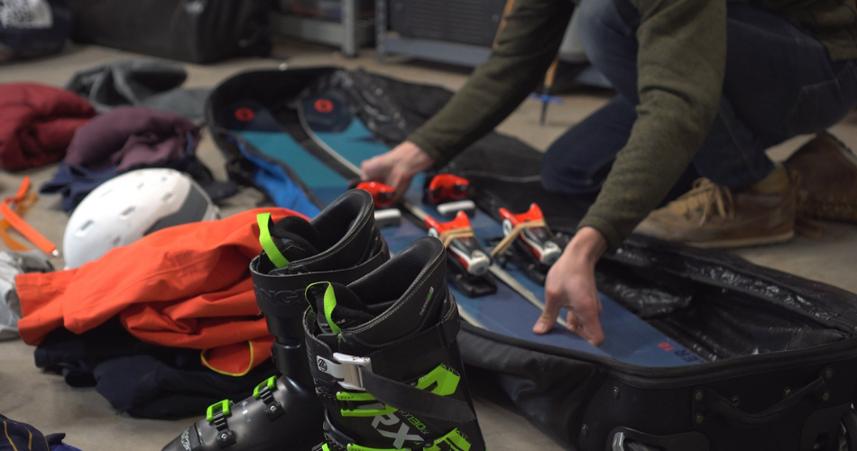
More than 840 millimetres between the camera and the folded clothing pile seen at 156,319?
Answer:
yes
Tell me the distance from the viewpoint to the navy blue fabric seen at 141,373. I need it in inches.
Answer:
The depth is 58.5 inches.
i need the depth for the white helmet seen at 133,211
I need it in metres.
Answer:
Somewhere near 1.787 metres.
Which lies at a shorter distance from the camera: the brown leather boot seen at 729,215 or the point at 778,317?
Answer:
The point at 778,317 is the nearer one.
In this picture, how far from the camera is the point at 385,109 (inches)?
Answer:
Looks like 96.4 inches.
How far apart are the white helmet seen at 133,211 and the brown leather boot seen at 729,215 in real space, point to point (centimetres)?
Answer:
approx 109.3 centimetres
